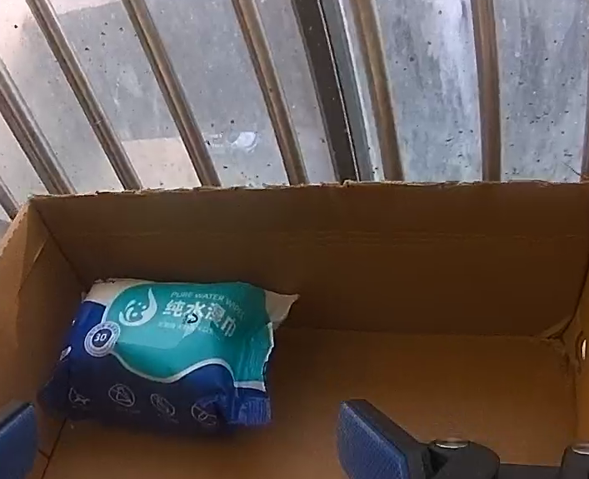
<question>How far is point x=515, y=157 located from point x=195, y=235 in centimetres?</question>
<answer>54.2 centimeters</answer>
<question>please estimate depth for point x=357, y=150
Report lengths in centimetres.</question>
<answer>75.5 centimeters</answer>
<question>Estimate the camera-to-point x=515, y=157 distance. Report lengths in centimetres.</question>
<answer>71.5 centimeters</answer>
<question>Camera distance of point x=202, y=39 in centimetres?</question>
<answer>65.1 centimeters</answer>
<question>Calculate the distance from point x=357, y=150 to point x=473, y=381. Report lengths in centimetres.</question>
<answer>50.0 centimeters</answer>
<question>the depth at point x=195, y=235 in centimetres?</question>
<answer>28.4 centimeters</answer>
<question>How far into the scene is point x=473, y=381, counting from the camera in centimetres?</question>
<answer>28.8 centimeters</answer>
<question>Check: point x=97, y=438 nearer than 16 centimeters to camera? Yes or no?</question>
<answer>no</answer>
